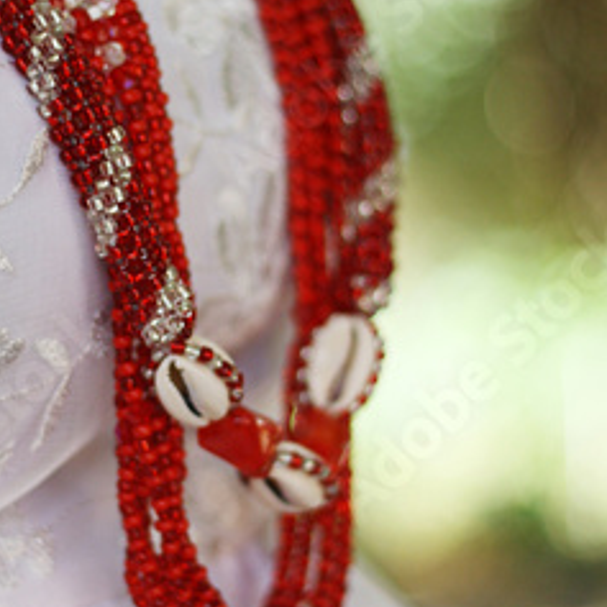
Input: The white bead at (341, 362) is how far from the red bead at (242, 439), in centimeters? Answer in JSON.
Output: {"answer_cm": 4.4}
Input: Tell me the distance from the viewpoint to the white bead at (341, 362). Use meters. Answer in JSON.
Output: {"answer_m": 0.415}
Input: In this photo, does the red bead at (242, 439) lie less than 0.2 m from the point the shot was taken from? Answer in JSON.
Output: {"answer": false}
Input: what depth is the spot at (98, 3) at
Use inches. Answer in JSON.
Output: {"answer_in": 15.1}
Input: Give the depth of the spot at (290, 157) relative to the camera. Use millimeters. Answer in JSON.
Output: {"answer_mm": 420}
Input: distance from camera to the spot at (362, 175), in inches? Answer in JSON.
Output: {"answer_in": 17.0}
